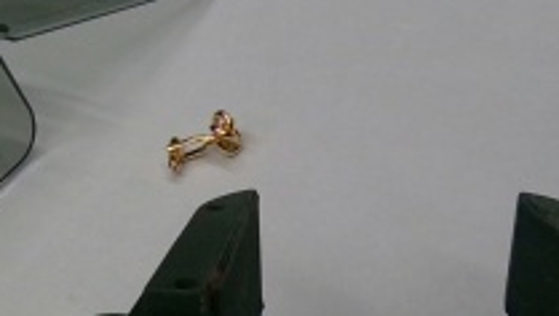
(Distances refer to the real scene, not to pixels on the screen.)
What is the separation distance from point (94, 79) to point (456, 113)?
14.6 centimetres

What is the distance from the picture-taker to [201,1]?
28.1cm

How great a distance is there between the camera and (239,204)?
98mm

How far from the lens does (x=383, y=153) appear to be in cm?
18.7

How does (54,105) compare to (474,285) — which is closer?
(474,285)

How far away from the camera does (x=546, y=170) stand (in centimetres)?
16.9

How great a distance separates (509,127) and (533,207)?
0.10 meters

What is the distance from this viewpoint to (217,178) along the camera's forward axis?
0.19 metres

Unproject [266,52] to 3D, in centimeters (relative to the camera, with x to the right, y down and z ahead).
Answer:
(-0.5, -4.2, 24.1)

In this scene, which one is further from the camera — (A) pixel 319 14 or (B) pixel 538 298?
(A) pixel 319 14

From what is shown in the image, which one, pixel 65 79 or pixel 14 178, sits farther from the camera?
pixel 65 79

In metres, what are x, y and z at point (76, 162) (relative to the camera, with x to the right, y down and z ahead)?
(-0.070, 0.002, 0.212)

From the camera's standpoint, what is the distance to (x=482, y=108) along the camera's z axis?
19.4 cm

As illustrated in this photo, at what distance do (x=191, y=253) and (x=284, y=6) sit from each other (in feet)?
0.66

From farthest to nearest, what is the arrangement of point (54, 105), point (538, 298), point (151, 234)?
1. point (54, 105)
2. point (151, 234)
3. point (538, 298)

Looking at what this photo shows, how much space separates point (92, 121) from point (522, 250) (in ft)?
0.58

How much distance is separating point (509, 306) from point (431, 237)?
5.9cm

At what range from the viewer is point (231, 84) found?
9.03 inches

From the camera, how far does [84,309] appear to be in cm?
16.4

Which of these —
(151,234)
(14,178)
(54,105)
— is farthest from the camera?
(54,105)

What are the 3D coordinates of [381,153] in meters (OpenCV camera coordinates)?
(0.033, -0.001, 0.187)

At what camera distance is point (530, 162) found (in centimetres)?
17.3

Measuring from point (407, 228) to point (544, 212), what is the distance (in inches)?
2.97
